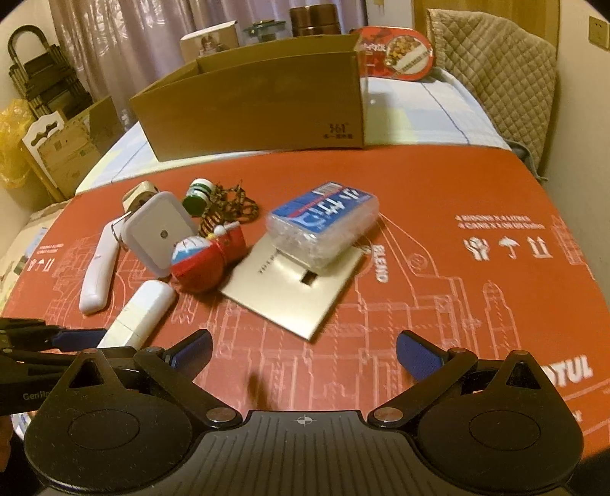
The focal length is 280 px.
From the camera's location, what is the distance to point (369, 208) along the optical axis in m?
0.226

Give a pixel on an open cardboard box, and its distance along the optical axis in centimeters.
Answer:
[251, 107], 31.6 centimeters

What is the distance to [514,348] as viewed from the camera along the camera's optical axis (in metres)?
0.156

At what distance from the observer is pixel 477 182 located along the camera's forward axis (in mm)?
272

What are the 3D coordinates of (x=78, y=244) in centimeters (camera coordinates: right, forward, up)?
(-33.0, 32.0, 2.9)

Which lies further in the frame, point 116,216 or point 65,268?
point 116,216

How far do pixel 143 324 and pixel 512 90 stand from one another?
0.923 metres

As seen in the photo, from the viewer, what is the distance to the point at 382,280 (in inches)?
8.43

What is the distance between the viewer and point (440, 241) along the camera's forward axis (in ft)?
0.750

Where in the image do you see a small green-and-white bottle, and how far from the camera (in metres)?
(198, 192), 0.285 metres

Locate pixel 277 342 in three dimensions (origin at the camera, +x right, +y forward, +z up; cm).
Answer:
(-1.9, 19.5, -5.5)

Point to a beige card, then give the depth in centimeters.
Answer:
[293, 293], 20.8 centimeters

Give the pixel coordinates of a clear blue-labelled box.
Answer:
(324, 221)

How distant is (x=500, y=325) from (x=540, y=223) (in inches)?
5.73

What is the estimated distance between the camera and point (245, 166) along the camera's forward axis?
0.356 meters

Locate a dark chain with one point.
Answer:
(228, 206)

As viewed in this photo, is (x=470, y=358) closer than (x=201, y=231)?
Yes

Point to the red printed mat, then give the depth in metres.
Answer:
(438, 237), 0.232 metres

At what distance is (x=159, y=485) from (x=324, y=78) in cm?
34.4

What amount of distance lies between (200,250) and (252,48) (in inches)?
17.31

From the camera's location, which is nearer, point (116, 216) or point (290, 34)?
point (116, 216)

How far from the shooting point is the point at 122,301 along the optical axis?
240 mm

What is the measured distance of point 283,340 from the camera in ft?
0.639
